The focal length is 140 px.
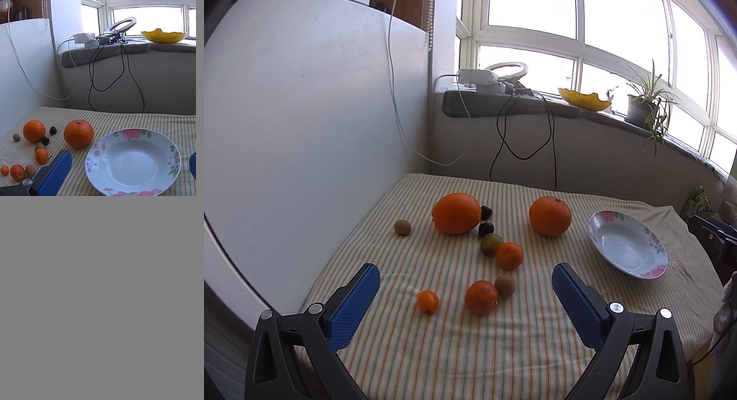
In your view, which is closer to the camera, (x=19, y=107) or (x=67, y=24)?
(x=19, y=107)

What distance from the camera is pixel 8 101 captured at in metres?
0.475

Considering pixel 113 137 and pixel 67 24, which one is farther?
pixel 67 24

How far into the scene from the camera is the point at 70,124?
337 millimetres

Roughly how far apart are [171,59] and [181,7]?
870mm

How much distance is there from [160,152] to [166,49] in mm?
389

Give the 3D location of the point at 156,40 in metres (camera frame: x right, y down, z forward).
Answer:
(0.214, -0.229, 0.483)

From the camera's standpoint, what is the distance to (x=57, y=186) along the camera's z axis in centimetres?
8.2

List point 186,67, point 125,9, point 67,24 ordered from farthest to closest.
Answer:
point 125,9 > point 67,24 > point 186,67

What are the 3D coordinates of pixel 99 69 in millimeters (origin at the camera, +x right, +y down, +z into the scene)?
(2, -125, 613)

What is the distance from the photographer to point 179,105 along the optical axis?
0.534 m

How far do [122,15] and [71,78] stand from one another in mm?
894

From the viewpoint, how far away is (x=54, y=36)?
664 millimetres

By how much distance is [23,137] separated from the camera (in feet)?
1.408

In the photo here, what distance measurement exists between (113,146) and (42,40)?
57.9cm

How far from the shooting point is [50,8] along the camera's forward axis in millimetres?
594

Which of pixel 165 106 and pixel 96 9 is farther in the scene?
pixel 96 9

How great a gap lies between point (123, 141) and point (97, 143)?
57mm

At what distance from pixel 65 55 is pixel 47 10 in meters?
0.266

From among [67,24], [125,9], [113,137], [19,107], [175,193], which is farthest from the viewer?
[125,9]

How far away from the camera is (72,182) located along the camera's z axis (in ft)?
0.794

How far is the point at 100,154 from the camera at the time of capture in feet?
0.906

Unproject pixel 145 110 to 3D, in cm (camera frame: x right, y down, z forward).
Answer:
(21.1, 5.3, 61.3)
